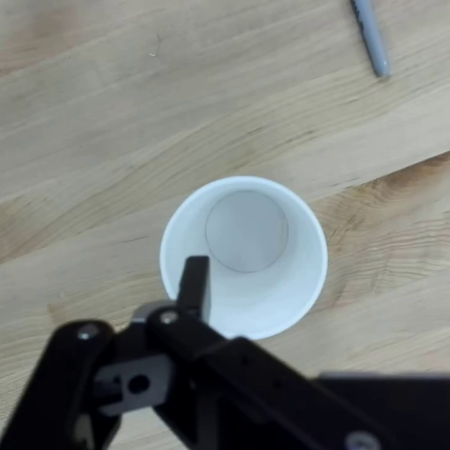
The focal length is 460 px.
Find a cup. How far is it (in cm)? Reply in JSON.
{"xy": [244, 222], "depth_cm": 34.1}
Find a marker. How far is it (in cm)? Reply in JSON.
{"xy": [375, 54], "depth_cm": 32.4}
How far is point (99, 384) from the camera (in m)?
0.10
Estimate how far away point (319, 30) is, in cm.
32.7
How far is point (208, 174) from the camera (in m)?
0.34
